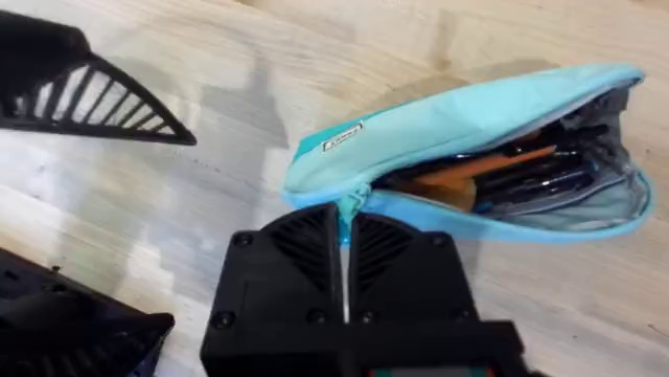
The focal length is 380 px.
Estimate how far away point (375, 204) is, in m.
0.215
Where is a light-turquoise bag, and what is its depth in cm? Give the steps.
Pixel: (463, 120)
Endpoints: (287, 176), (623, 149)
Size in pixels = √((623 − 287)² + (176 − 149)²) = 337 px
Physical size ≈ 21.7 cm
Depth = focal length × physical size ÷ size in pixels = 380 × 21.7 ÷ 337 = 24.5 cm
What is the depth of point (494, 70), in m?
0.294
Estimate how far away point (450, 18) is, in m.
0.296
